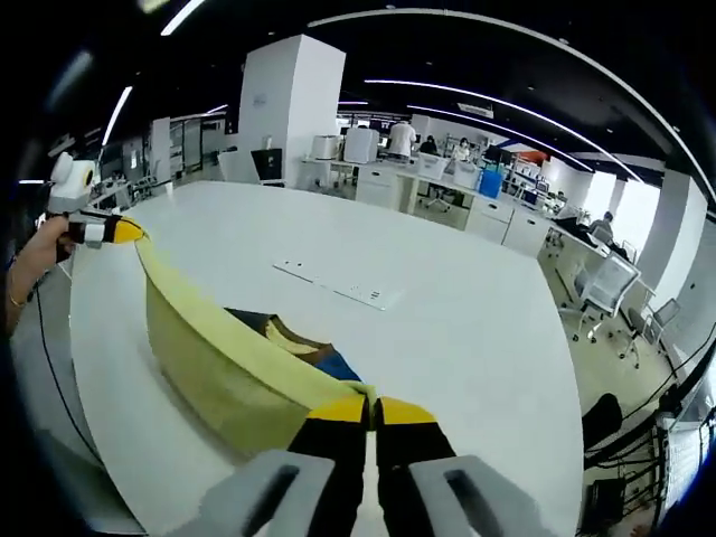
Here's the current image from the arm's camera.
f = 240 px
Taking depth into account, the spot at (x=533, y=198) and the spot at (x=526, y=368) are 5293 millimeters apart.
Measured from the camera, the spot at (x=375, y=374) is 331 millimeters away.
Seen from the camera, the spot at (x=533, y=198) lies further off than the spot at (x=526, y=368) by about 3619 millimeters.
